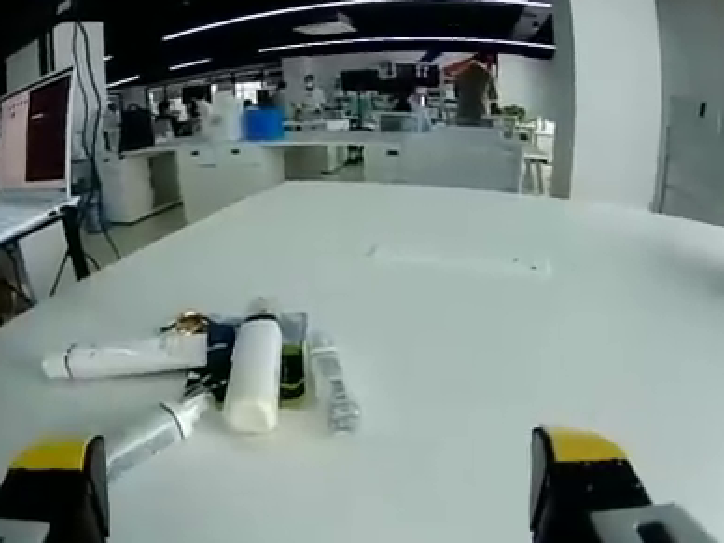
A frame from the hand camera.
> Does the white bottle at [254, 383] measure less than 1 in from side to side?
no
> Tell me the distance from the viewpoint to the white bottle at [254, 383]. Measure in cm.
29.7 cm
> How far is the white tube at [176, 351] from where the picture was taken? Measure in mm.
381 mm
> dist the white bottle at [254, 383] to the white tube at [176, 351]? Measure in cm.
12.8 cm
